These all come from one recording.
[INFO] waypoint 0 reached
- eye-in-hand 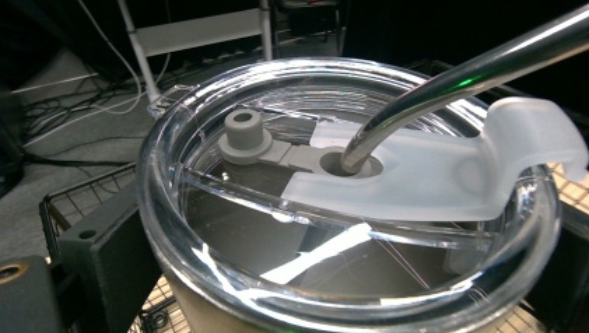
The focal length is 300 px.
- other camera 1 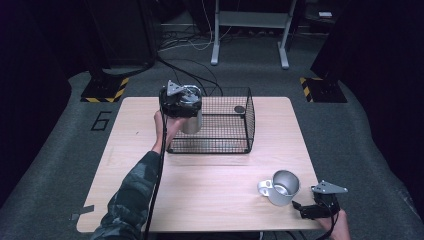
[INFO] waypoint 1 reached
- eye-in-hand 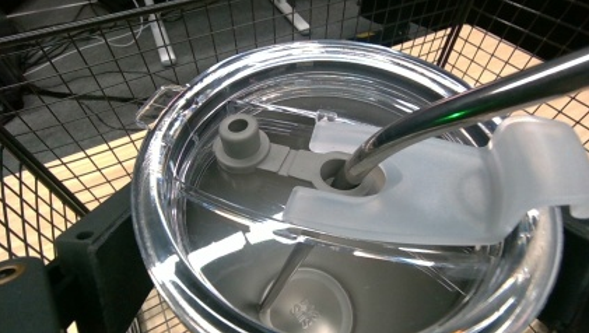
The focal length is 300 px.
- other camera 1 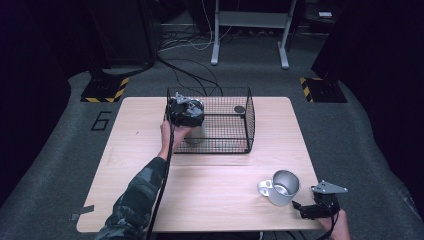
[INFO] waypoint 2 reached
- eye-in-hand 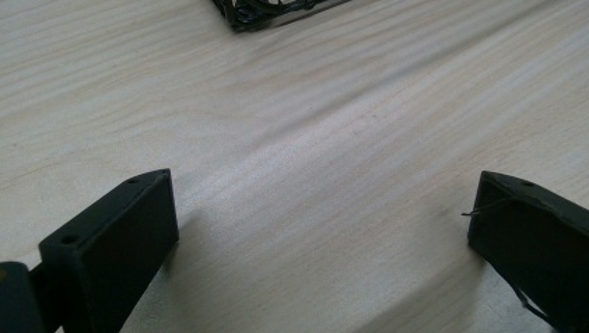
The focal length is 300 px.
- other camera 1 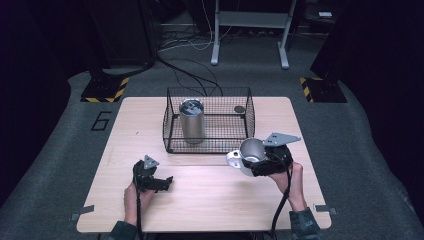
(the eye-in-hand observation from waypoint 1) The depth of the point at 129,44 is 1.63 meters.
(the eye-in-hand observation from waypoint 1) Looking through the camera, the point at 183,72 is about 1.54 meters away.
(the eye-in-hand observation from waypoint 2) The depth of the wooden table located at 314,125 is 0.12 meters.
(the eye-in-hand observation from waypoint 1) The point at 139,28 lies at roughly 1.72 meters from the camera.
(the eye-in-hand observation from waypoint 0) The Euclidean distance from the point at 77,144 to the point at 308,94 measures 1.78 meters.
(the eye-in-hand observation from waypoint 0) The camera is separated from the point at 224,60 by 2.22 meters.
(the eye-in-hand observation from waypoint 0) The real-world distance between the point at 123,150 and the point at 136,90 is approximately 0.62 meters.
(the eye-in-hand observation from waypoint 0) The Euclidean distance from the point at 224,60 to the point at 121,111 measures 0.82 meters.
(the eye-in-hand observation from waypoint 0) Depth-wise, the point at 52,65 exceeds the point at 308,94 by 1.71 meters.
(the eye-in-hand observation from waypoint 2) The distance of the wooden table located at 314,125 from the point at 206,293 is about 0.07 meters.
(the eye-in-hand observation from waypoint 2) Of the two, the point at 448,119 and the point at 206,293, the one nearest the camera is the point at 206,293.
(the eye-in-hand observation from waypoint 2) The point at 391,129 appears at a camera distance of 0.12 meters.
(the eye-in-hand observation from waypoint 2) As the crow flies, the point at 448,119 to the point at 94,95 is 0.15 meters.
